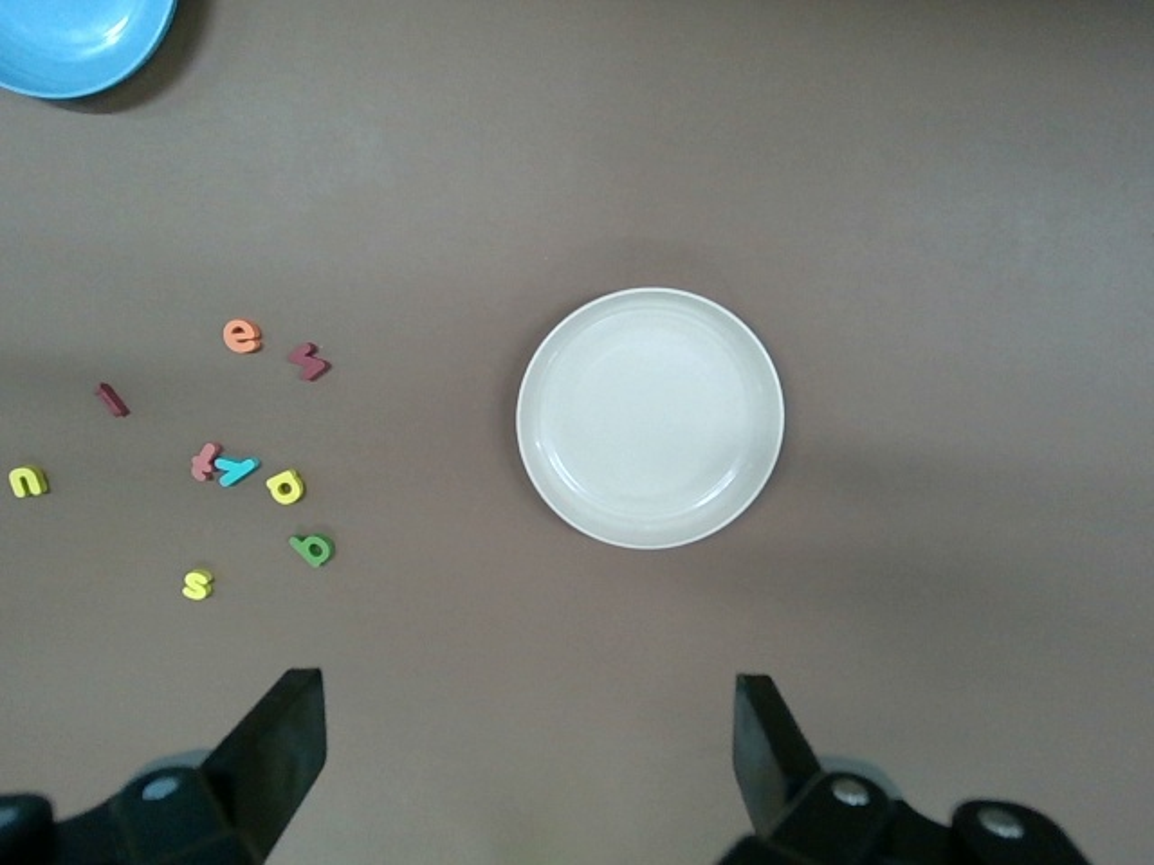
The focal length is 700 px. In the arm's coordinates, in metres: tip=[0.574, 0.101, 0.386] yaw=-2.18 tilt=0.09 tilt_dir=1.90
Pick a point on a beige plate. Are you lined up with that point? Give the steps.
Beige plate: at (651, 420)
Spot straight below the gripper: (589, 419)
Gap right in the picture ≈ 0.048 m
Gap up in the picture ≈ -0.001 m
Picture right, in the arm's axes = (cos(yaw), sin(yaw)) = (cos(-2.18), sin(-2.18)) = (-0.572, -0.820)
Picture up, in the arm's axes = (-sin(yaw), cos(yaw)) = (0.820, -0.572)
Move = gap right · picture right + gap up · picture up = 0.048 · (-0.572, -0.820) + (-0.001) · (0.820, -0.572) = (-0.028, -0.039) m
Goal = tip + move = (0.574, 0.101) + (-0.028, -0.039) = (0.546, 0.062) m
Distance to move = √((-0.028)² + (-0.039)²) = 0.048 m
Lined up (within 0.02 m)? 0.048 ≥ 0.02, so no
